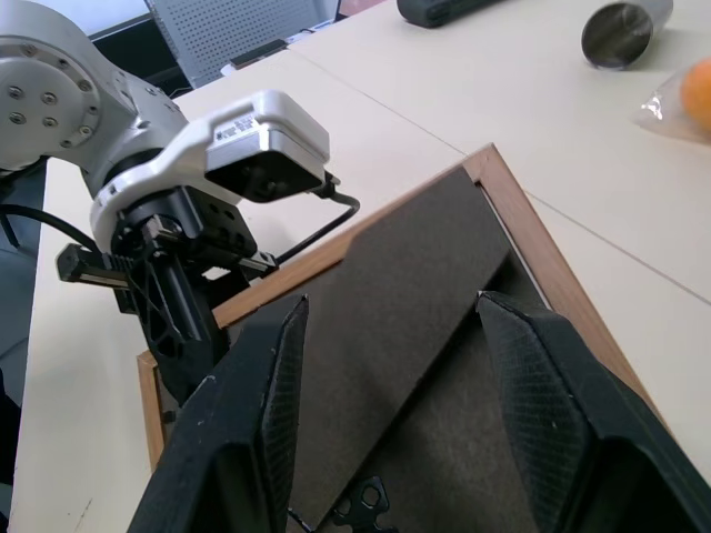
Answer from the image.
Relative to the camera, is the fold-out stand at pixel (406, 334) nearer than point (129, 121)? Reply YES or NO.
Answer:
YES
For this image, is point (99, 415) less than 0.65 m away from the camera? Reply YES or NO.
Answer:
YES
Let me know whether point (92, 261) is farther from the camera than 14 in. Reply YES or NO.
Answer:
NO
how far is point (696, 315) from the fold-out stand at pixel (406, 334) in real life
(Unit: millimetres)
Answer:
188
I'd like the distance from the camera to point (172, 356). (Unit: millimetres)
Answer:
158
